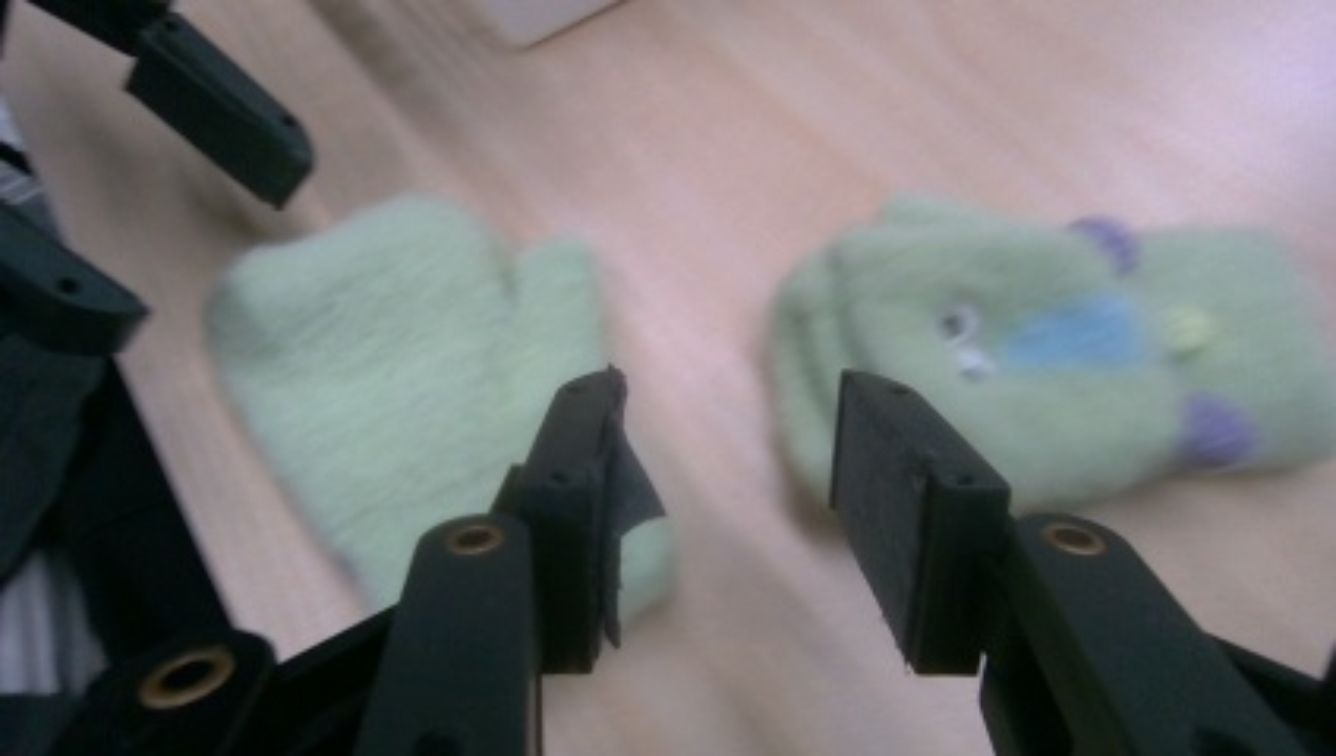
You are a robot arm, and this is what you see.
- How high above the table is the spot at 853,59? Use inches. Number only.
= 0.0
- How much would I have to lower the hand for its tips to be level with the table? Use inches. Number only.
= 1.7
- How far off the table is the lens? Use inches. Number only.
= 5.8
